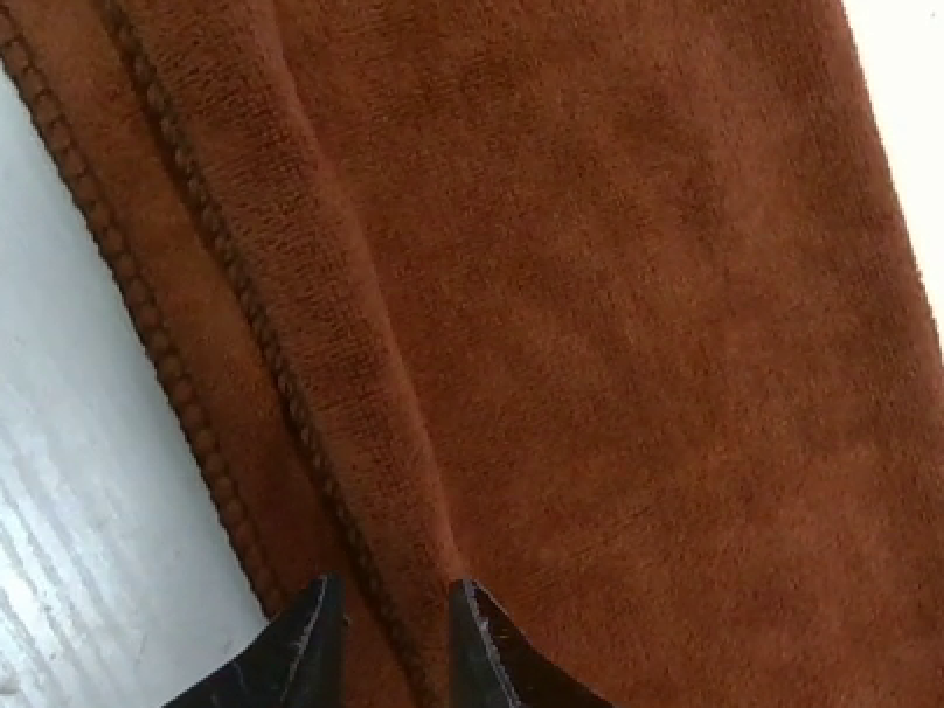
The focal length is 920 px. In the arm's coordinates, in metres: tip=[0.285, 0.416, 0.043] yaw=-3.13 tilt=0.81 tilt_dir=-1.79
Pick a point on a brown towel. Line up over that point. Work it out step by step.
Brown towel: at (501, 232)
Where the gripper would land: (367, 579)
Error right in the image ≈ 0.025 m
Error up in the image ≈ 0.064 m
Image right, in the arm's axes = (cos(yaw), sin(yaw)) = (cos(-3.13), sin(-3.13)) = (-1.000, -0.012)
Image up, in the arm's axes = (-sin(yaw), cos(yaw)) = (0.012, -1.000)
Move = error right × image right + error up × image up = 0.025 × (-1.000, -0.012) + 0.064 × (0.012, -1.000) = (-0.024, -0.064) m
Target = tip + move = (0.285, 0.416) + (-0.024, -0.064) = (0.261, 0.352) m
Distance to move = √((-0.024)² + (-0.064)²) = 0.068 m
Lined up to begin with (within 0.02 m)? 0.068 ≥ 0.02, so no
